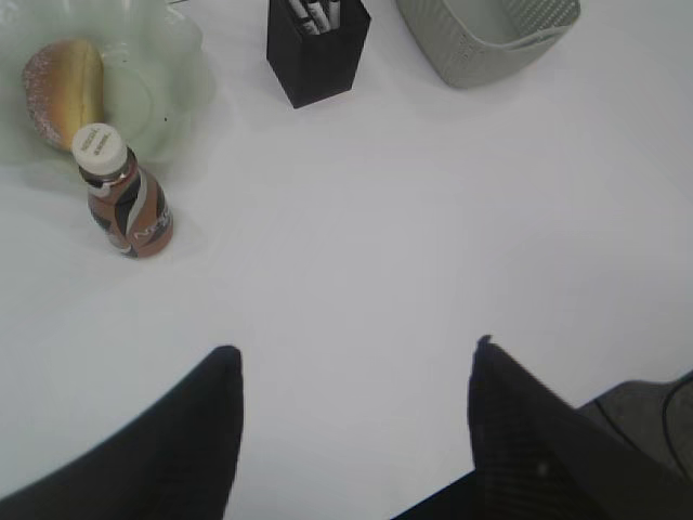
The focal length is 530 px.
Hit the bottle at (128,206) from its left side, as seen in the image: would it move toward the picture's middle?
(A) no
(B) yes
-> B
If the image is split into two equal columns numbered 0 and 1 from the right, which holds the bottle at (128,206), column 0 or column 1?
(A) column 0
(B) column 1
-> B
